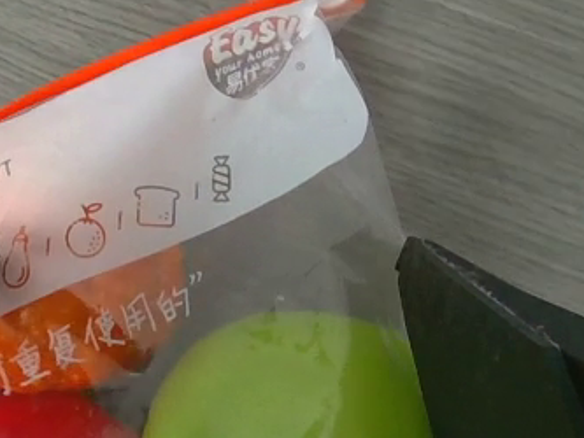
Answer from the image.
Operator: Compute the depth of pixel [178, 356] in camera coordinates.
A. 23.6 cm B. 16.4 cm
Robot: B
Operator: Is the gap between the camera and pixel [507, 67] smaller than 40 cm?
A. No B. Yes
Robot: B
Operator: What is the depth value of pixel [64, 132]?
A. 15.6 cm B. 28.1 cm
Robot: A
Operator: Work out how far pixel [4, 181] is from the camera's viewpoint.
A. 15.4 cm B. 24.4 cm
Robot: A
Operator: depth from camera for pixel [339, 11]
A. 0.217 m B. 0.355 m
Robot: A
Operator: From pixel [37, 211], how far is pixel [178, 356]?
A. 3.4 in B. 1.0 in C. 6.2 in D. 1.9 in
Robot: D
